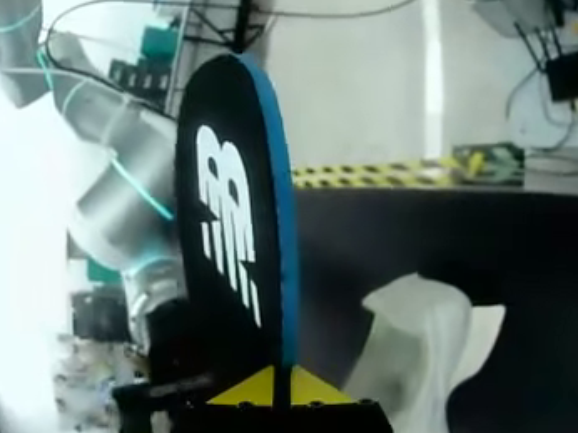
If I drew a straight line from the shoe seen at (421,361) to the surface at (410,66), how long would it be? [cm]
~141 centimeters
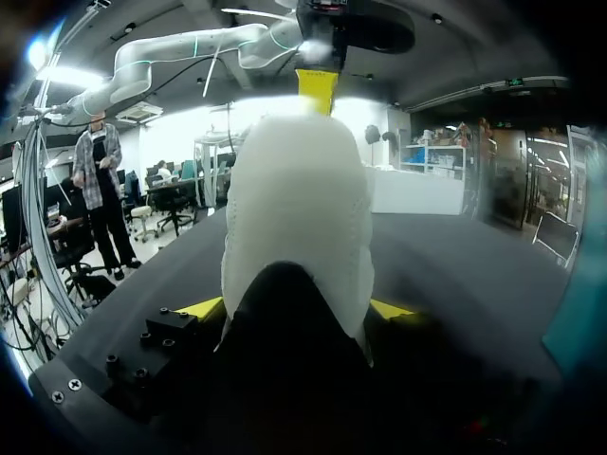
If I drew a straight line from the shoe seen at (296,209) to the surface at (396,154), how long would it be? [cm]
~532 centimeters
